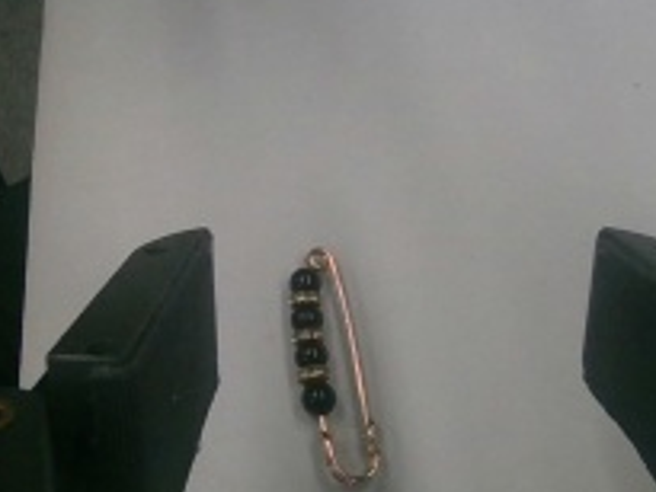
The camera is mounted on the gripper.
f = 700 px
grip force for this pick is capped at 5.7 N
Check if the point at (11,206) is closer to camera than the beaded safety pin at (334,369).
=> nope
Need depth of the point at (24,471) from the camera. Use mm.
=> 58 mm
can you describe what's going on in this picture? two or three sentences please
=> a copper-coloured safety pin with four dark beads and sparkly spacers lies on a plain pale grey surface. the two black jaws of a gripper are open on either side of it. nothing else is sitting on the surface between them.
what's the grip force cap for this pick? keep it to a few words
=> 5.7 N
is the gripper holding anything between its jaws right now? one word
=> no
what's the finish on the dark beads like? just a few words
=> smooth and shiny
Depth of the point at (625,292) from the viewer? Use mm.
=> 88 mm
